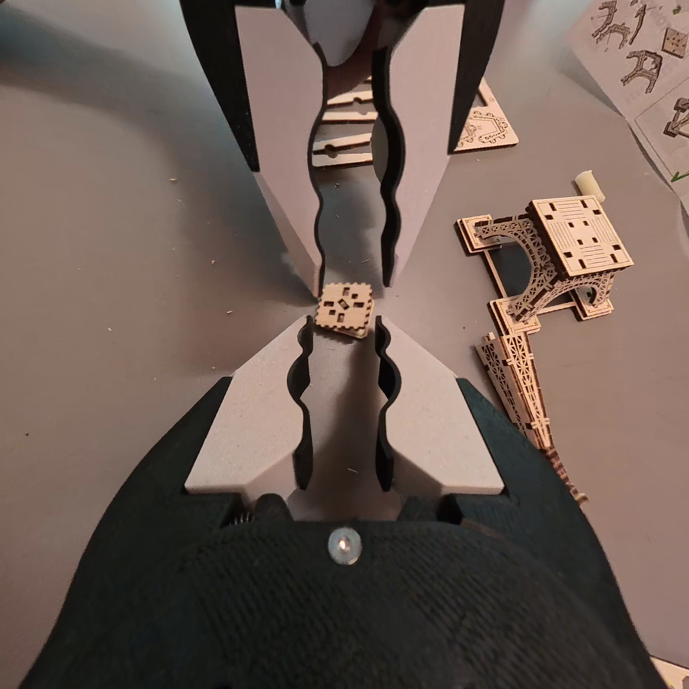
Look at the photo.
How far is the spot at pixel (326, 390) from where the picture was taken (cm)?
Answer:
15
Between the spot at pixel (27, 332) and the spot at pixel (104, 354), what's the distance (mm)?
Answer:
35
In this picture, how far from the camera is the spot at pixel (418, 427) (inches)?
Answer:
3
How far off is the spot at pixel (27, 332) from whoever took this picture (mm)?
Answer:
133
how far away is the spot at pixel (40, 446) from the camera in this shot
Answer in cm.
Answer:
12
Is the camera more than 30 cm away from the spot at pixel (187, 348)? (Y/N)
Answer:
N
